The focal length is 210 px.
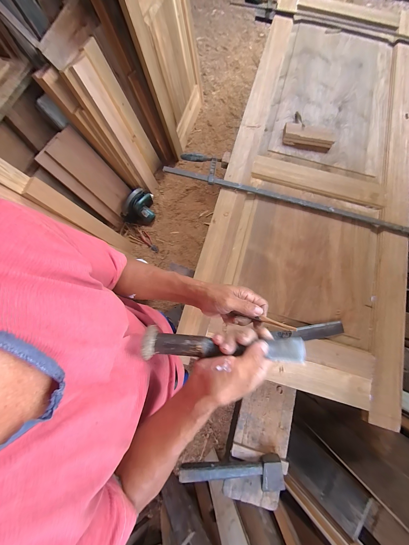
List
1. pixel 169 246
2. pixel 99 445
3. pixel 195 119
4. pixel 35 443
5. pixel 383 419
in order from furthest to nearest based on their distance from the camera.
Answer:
1. pixel 195 119
2. pixel 169 246
3. pixel 383 419
4. pixel 99 445
5. pixel 35 443

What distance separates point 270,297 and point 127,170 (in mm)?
1308

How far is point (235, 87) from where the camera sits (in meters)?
2.12

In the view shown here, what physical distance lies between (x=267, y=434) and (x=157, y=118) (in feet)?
6.25

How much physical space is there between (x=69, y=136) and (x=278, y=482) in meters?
1.93

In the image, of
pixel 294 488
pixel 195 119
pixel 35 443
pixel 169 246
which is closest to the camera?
pixel 35 443

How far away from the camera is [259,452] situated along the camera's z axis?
0.70 m

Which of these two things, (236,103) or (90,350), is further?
(236,103)

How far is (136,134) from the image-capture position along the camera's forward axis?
1.46 m

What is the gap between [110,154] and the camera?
1.35 meters

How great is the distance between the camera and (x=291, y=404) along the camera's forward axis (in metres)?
0.74

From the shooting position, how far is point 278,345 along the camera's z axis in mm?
314

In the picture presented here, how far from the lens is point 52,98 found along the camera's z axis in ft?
3.52

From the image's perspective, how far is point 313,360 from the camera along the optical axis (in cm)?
72.7

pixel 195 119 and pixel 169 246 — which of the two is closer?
pixel 169 246

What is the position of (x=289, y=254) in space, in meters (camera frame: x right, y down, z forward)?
(0.341, -0.073, 0.825)

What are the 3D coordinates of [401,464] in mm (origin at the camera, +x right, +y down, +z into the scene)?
(648, 633, 679)

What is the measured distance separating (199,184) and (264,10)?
40.87 inches

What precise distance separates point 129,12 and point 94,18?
22.0 cm

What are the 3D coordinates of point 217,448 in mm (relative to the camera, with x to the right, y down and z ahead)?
(72, 1001, 1169)

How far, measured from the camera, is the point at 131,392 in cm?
30.1

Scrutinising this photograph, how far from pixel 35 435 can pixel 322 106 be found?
1.48m

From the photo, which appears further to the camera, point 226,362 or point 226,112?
point 226,112
